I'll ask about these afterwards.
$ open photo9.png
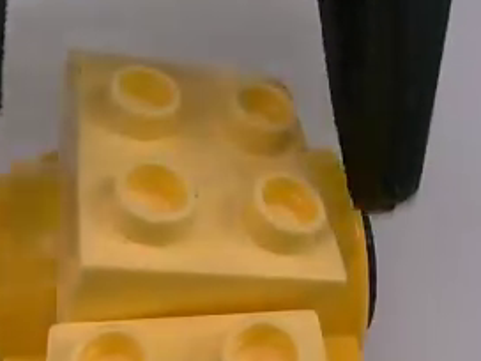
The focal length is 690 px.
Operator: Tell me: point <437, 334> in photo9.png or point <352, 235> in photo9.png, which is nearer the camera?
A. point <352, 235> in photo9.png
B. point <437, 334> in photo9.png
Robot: A
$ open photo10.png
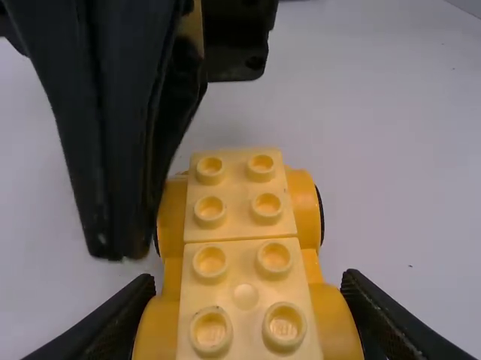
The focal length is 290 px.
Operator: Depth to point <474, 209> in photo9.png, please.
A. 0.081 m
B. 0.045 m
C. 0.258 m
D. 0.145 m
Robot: D
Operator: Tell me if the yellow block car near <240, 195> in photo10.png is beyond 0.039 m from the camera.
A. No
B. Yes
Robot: B
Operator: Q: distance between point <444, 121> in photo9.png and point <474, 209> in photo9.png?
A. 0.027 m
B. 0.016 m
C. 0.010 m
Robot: A
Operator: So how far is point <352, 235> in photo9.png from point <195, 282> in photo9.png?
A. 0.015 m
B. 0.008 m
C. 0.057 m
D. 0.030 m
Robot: D
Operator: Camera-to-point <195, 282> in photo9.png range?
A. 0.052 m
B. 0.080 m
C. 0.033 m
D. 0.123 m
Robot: B
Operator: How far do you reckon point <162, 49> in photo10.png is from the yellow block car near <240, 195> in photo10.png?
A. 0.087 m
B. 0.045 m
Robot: B
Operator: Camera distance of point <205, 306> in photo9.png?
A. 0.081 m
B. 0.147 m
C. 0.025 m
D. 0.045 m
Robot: A
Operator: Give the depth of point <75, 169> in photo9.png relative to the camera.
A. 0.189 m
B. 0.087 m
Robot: B
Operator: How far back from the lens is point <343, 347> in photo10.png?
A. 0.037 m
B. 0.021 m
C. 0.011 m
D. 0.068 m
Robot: D
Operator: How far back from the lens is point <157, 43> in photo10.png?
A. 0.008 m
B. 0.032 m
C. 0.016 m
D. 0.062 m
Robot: D
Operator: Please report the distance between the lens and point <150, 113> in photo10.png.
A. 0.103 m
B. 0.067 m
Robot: B
